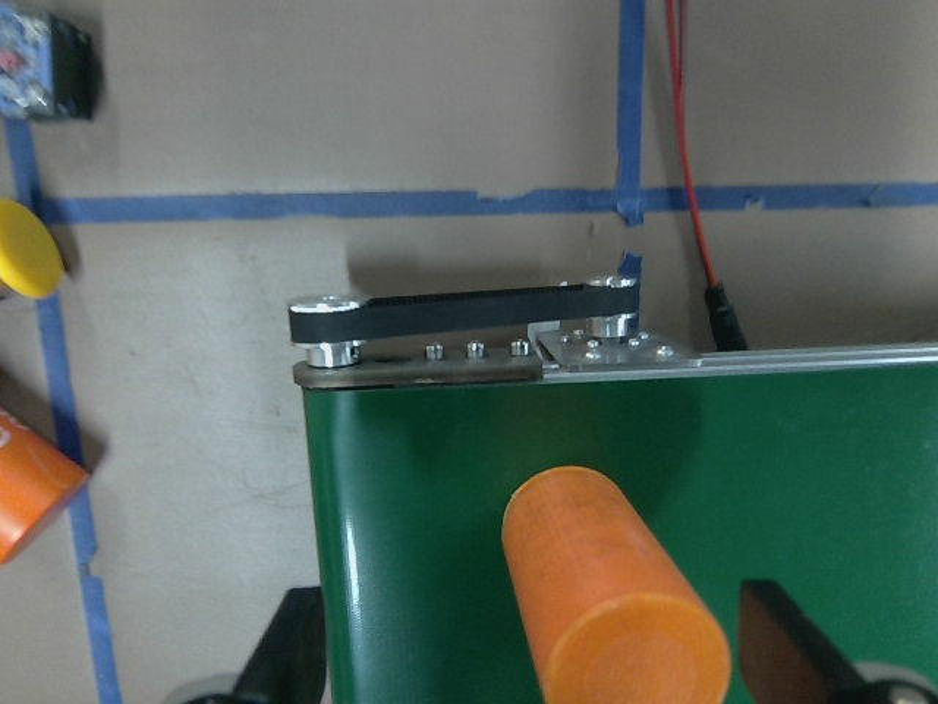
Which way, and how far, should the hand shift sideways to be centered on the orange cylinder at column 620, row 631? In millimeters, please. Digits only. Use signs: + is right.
23
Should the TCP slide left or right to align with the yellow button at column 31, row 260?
left
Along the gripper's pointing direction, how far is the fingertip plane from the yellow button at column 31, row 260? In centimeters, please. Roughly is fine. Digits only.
10
